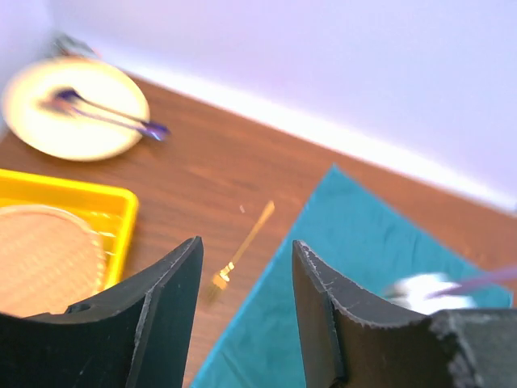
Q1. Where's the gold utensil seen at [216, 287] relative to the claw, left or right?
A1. left

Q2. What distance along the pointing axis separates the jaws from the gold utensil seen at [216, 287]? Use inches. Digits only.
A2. 5.3

